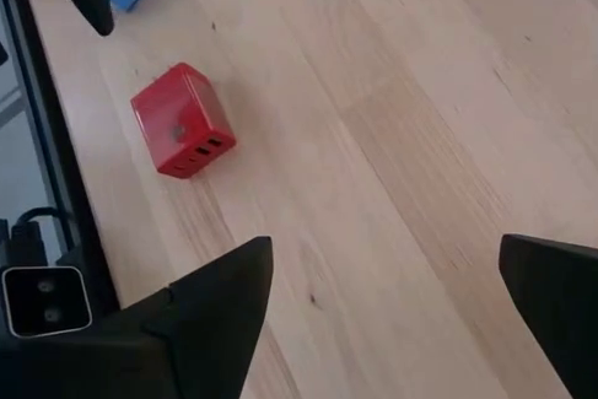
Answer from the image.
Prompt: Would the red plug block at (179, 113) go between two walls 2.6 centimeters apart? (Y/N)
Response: N

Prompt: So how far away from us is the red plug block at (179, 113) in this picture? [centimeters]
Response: 23.8 centimeters.

